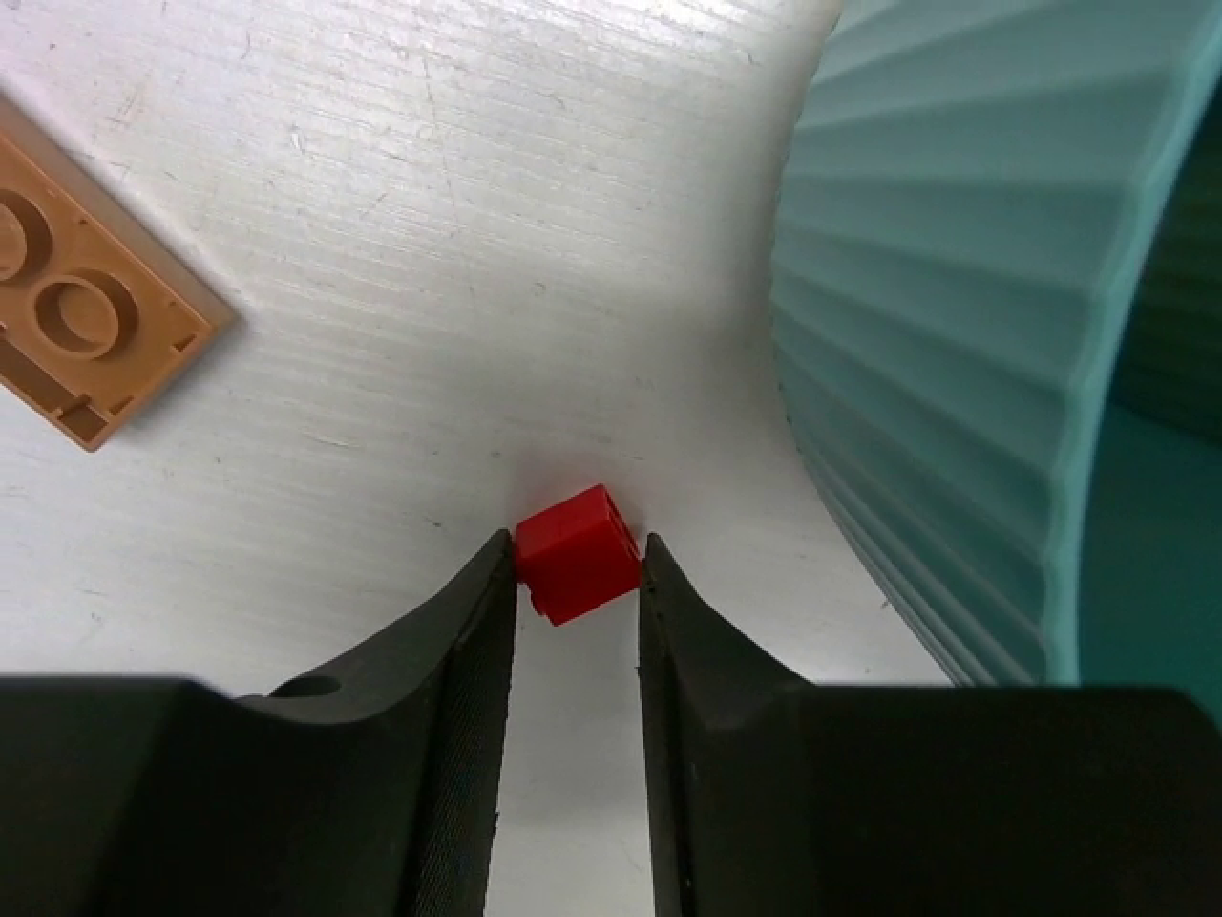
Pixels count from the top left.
Question: Can you estimate how far the orange lego @ (104, 314) is from the red lego @ (575, 549)? Use m.
Answer: Roughly 0.086m.

Question: Jaw opening for the red lego @ (575, 549)? Use m.
Answer: Somewhere near 0.021m.

